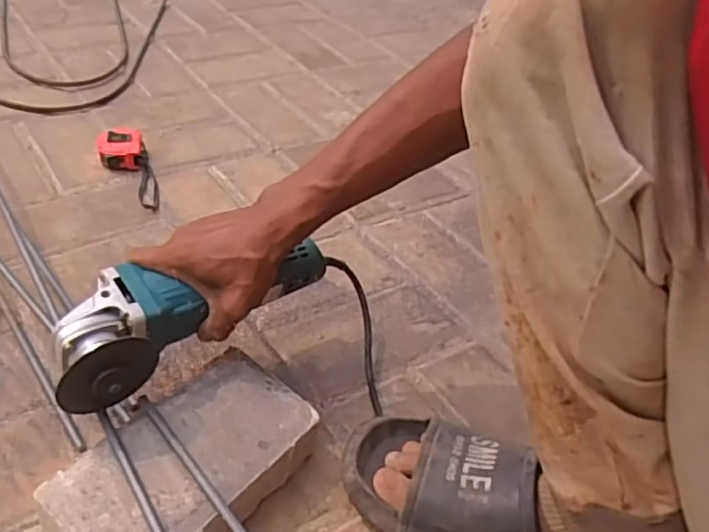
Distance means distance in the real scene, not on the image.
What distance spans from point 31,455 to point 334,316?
1.094 feet

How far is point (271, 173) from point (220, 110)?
0.623ft

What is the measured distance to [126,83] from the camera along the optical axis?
3.318 ft

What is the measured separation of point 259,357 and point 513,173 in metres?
0.376

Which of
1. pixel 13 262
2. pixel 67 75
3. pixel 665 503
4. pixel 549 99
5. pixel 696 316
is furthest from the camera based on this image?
pixel 67 75

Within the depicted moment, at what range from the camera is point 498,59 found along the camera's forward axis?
29.6 centimetres

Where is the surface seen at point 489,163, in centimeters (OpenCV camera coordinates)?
(6.4, -5.1, 33.7)

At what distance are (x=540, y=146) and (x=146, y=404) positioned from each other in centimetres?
34.6

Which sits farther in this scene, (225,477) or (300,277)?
(300,277)

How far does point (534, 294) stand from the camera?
1.198 ft

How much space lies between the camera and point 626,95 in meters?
0.277

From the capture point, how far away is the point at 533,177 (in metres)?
0.315

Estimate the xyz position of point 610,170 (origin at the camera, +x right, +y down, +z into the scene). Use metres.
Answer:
(0.100, -0.038, 0.280)

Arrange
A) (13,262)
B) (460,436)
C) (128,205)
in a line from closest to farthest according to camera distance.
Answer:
(460,436), (13,262), (128,205)

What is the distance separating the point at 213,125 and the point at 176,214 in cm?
24.0

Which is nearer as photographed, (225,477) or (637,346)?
(637,346)

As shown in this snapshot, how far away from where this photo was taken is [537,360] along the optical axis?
1.349 feet

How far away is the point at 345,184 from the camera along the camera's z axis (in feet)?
1.584

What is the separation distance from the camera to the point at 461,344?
71.2 cm

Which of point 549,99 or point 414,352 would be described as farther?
point 414,352

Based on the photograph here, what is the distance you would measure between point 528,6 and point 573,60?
0.101ft

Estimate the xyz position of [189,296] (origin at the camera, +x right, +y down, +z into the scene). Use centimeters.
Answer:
(-13.0, 2.4, 49.0)

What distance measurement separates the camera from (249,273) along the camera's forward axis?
49.0 centimetres
